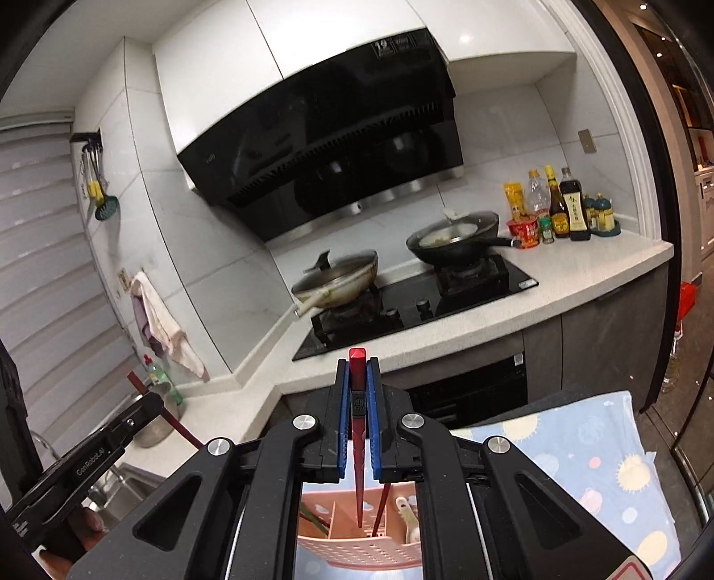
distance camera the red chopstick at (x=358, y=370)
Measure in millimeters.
110
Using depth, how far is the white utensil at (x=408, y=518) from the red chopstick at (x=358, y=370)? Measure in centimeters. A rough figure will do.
28
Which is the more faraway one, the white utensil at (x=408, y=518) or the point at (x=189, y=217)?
point at (x=189, y=217)
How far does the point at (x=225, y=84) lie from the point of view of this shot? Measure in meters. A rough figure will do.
0.61
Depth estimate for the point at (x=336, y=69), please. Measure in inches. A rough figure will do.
22
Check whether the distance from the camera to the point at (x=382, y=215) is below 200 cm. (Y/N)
Y
